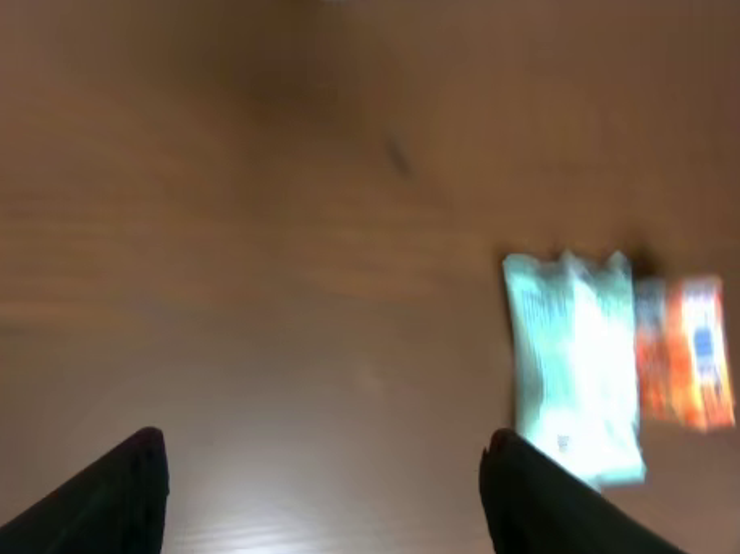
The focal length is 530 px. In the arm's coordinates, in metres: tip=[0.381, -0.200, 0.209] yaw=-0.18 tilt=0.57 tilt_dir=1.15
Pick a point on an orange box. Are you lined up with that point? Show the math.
Orange box: pixel (681, 335)
Where the gripper would land: (261, 363)
Offset right in the image ≈ 0.238 m
Offset up in the image ≈ 0.020 m
Image right, in the arm's axes = (cos(yaw), sin(yaw)) = (cos(-0.18), sin(-0.18)) = (0.984, -0.179)
Image up, in the arm's axes = (-sin(yaw), cos(yaw)) = (0.179, 0.984)
Move = offset right * image right + offset up * image up = 0.238 * (0.984, -0.179) + 0.020 * (0.179, 0.984) = (0.238, -0.023) m
New position = tip + move = (0.381, -0.200) + (0.238, -0.023) = (0.619, -0.223) m
Distance to move = sqrt(0.238^2 + (-0.023)^2) = 0.239 m
Lined up (within 0.02 m)? 0.239 >= 0.02, so no
